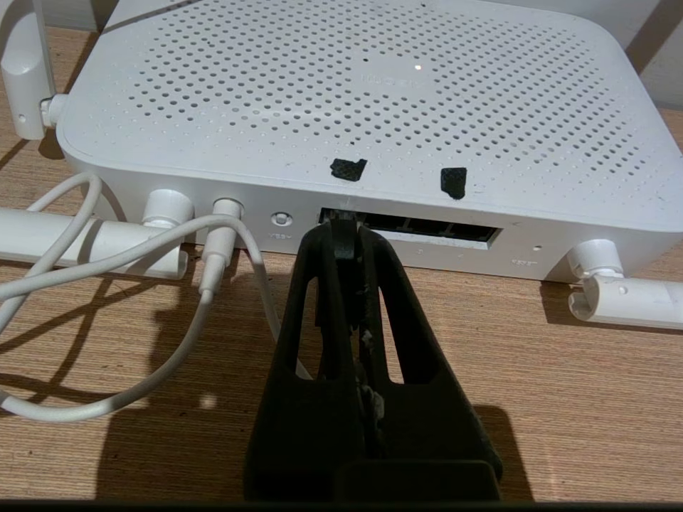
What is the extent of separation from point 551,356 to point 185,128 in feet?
0.437

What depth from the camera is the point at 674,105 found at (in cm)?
24.8

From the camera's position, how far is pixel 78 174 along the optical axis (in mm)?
124

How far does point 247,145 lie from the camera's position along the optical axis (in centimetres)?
13.1

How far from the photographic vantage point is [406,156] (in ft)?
0.456

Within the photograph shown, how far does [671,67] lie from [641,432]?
7.16 inches

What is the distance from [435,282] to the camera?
0.522 feet

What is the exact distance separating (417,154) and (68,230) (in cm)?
9.8

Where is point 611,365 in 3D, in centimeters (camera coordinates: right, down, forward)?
(8.6, 3.5, 15.3)

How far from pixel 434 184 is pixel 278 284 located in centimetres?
5.7

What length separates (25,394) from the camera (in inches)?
4.56

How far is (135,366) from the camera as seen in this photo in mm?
125

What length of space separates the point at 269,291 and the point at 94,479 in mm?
67

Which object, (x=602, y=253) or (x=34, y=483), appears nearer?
(x=34, y=483)

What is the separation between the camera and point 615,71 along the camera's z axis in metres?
0.180

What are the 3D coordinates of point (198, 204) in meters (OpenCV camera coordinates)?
(-0.042, -0.015, 0.132)

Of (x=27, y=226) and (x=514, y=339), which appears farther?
(x=514, y=339)

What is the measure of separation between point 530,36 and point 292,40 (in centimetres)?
9.4

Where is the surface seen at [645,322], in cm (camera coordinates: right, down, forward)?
(8.7, 1.9, 13.8)

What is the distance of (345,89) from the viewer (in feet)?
0.492

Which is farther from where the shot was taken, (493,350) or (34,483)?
(493,350)
